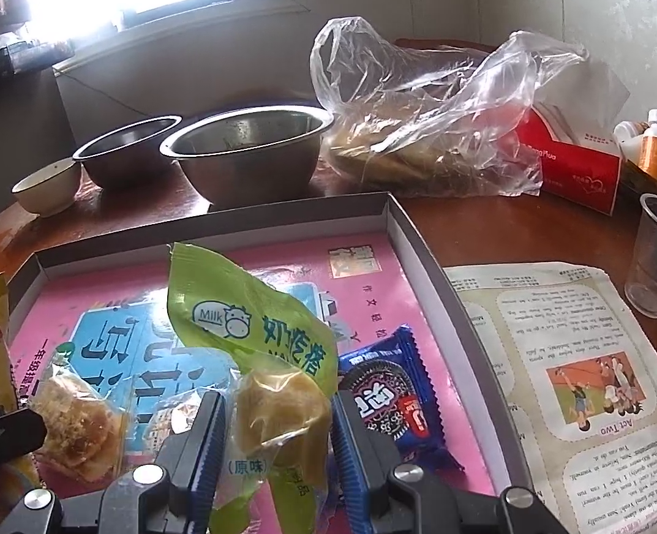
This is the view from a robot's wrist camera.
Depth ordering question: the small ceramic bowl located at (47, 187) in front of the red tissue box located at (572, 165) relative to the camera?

No.

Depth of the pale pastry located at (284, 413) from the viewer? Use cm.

9.3 cm.

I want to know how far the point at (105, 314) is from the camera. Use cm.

22.3 cm.

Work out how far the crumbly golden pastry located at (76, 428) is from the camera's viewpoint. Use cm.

12.3 cm.

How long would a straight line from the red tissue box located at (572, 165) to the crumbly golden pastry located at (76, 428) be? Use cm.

44.6 cm.

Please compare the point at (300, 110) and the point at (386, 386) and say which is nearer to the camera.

The point at (386, 386).

